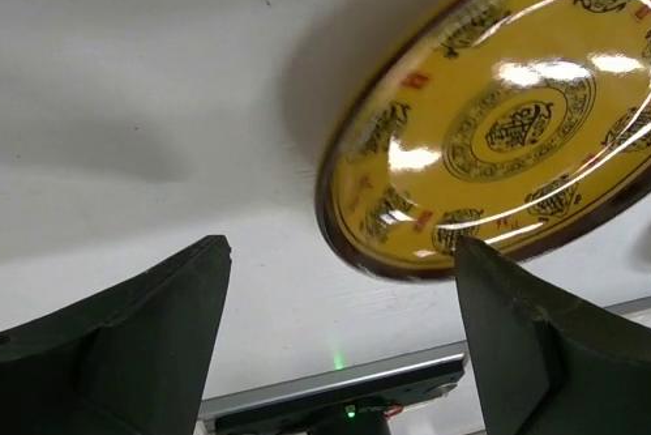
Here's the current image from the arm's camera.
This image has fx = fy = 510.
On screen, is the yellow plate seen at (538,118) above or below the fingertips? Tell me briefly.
In the image, the yellow plate seen at (538,118) is above the fingertips.

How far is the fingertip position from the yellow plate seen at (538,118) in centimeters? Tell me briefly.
About 7.9 cm.

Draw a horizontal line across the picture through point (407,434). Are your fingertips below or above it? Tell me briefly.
The fingertips appear above point (407,434) in the picture.

